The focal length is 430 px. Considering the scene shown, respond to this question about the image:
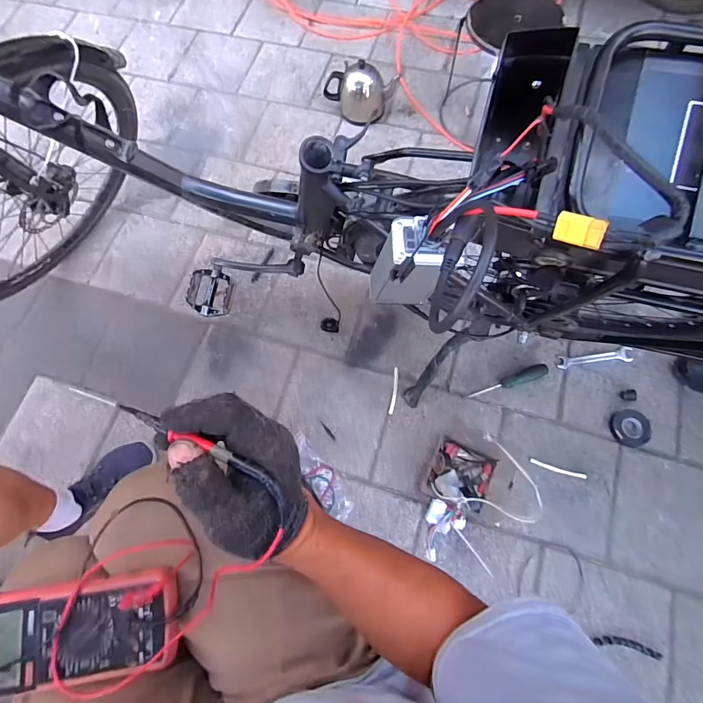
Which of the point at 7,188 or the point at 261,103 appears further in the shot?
the point at 261,103

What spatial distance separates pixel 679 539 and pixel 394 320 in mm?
739

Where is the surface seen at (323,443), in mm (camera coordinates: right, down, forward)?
(-63, 204, 989)

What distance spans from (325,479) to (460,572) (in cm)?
32.8

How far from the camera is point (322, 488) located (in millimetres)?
949

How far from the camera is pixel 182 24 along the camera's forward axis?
1.406 metres

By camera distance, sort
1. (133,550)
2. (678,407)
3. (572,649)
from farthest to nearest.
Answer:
(678,407) → (133,550) → (572,649)

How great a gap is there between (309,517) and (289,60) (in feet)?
4.817

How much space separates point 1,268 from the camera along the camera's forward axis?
3.263ft

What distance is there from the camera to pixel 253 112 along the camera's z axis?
1299mm

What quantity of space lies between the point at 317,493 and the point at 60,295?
33.46 inches

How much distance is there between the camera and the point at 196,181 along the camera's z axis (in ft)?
2.210

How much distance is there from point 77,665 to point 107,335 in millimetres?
839

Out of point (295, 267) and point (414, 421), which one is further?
point (414, 421)

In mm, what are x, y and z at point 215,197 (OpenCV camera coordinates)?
(-224, -254, 688)

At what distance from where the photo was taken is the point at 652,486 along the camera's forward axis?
90.3 cm

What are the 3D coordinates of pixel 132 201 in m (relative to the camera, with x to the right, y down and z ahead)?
(-0.637, -0.442, 1.222)

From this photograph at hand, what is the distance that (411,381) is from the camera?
1.010 meters

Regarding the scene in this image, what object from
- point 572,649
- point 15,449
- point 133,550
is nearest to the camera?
point 572,649

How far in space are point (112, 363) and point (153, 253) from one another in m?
0.310

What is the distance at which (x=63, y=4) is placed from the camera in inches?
58.60

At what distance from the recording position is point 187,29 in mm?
1396

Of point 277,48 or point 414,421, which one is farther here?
point 277,48
